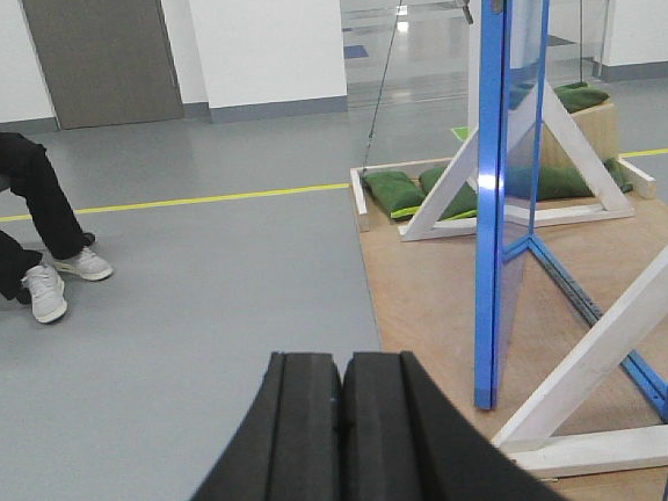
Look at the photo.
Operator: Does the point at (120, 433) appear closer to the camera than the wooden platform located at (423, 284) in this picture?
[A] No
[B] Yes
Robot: B
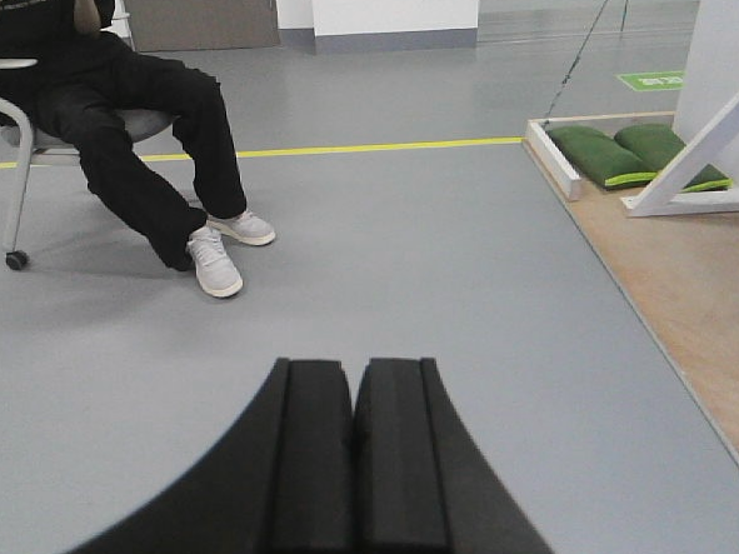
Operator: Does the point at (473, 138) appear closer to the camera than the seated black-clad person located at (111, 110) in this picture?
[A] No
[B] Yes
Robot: A
